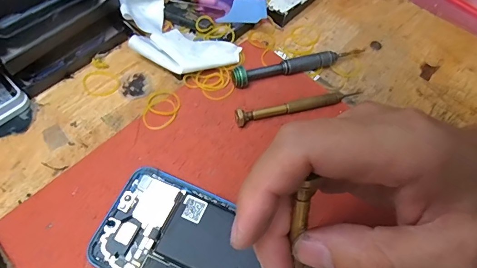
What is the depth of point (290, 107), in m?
0.29
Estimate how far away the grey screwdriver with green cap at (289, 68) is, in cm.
31.3
